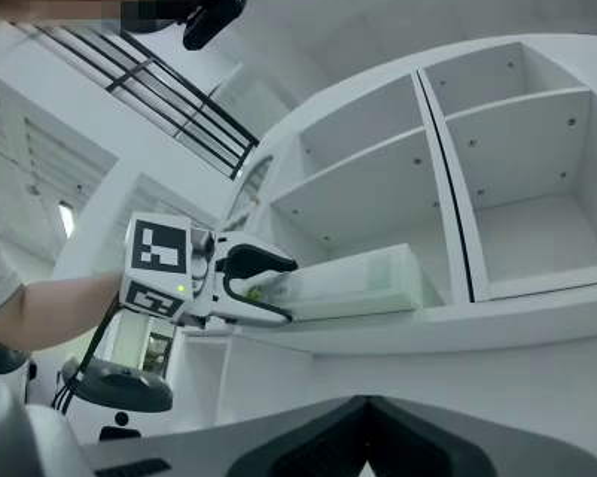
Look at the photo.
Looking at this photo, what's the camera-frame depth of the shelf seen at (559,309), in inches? About 3.7 inches
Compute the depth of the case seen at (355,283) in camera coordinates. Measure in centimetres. About 21.8 centimetres
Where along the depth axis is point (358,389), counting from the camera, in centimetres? About 39.6 centimetres
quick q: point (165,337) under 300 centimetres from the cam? No
